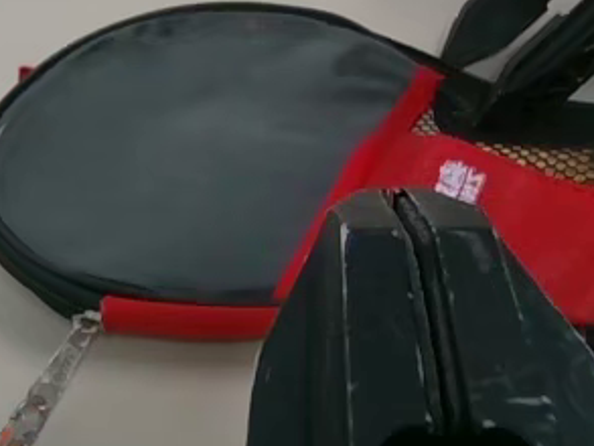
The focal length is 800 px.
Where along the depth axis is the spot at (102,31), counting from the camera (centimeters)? Around 37.5 cm
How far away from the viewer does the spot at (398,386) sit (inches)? Around 2.5 in
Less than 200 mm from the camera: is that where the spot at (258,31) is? No
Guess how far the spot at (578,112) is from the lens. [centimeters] Around 28.4 cm
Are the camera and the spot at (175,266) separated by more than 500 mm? No
